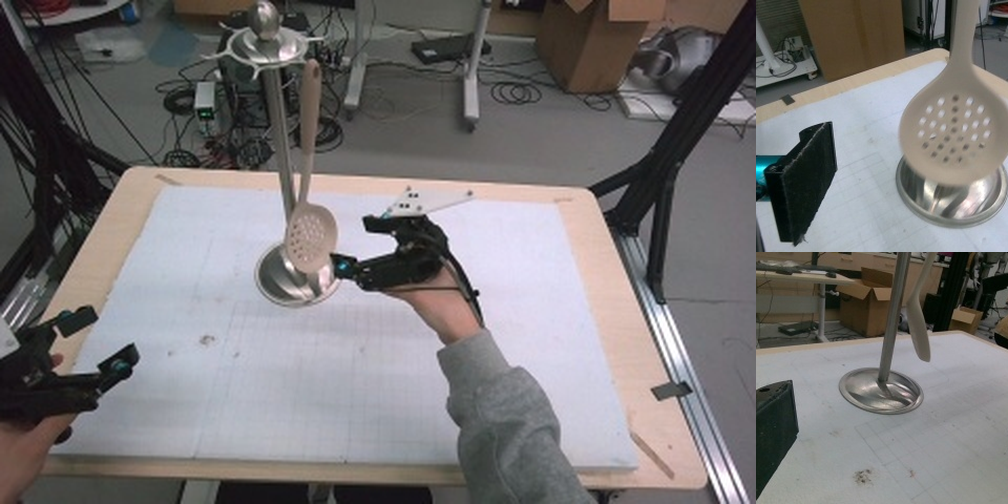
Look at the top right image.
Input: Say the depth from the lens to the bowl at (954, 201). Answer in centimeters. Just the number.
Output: 26.9
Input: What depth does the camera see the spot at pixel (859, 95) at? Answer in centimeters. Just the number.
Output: 49.1
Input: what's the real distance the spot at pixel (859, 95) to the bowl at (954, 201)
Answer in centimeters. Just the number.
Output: 30.3
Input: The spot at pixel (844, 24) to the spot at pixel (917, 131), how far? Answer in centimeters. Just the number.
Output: 174.4
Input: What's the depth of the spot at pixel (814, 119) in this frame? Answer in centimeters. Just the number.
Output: 45.1
